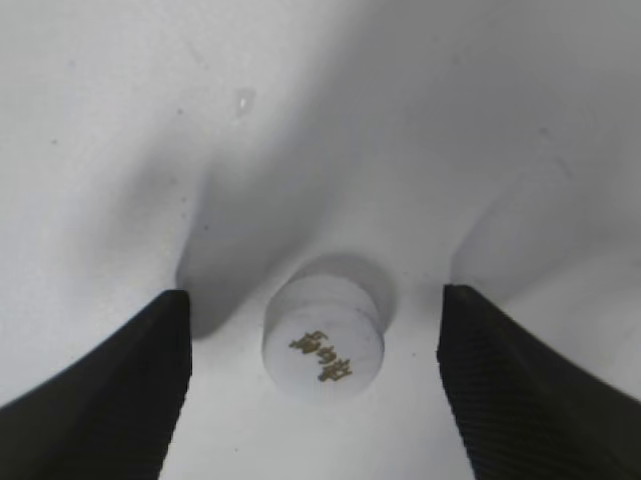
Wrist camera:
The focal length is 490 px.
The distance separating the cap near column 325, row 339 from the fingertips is 15 mm.
